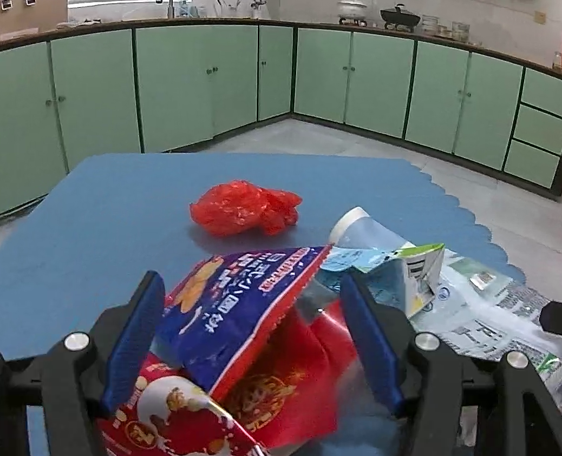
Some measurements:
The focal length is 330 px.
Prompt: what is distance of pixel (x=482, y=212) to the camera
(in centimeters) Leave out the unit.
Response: 147.2

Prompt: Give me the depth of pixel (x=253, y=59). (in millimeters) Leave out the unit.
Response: 2005

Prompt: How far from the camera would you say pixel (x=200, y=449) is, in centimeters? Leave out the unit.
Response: 12.0

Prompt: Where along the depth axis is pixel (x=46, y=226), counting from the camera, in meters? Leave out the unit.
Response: 0.324

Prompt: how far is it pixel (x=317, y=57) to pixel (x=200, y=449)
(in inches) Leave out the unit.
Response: 99.9

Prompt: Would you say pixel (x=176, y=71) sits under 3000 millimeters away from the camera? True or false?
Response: true

